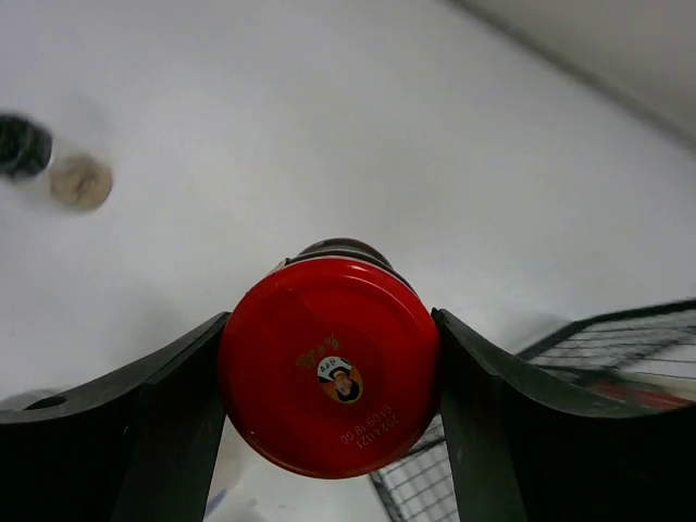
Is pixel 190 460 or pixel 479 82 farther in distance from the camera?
pixel 479 82

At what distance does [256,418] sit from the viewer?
0.12 metres

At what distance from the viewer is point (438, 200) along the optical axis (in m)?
0.44

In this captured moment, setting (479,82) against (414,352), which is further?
(479,82)

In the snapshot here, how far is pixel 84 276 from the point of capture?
44.4cm

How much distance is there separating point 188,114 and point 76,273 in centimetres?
20.8

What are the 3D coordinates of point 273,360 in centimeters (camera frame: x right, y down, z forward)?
(-2.1, 2.6, 11.8)

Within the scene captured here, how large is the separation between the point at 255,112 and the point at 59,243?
0.25 metres

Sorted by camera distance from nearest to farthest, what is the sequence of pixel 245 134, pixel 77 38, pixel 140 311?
pixel 140 311
pixel 245 134
pixel 77 38

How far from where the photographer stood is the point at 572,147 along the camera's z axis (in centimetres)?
44.1

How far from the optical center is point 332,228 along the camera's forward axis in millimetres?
438

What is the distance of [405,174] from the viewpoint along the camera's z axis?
44.5cm

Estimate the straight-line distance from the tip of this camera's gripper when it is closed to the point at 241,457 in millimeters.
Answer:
312

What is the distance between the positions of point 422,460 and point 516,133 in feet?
1.11

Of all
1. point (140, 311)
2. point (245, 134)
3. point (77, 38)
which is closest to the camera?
point (140, 311)

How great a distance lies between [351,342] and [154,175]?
0.42 m

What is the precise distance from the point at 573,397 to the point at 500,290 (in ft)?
1.18

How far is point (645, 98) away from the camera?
1.453ft

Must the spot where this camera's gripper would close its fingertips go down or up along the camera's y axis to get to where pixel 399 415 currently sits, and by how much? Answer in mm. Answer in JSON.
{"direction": "down", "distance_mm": 22}

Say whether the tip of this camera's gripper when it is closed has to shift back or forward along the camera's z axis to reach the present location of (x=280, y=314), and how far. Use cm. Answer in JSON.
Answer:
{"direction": "back", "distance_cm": 3.2}

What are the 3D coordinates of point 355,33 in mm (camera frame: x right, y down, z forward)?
(6, -261, 483)

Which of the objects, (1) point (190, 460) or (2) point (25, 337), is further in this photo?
(2) point (25, 337)

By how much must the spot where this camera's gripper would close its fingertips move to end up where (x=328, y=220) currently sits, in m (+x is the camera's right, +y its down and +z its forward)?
(-0.016, -0.064, 0.291)

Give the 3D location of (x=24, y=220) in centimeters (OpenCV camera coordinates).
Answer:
(-35.4, -4.8, 46.2)

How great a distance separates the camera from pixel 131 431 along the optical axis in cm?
7.3

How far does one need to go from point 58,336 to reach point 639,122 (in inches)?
25.18

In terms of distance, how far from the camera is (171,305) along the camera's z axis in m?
0.43
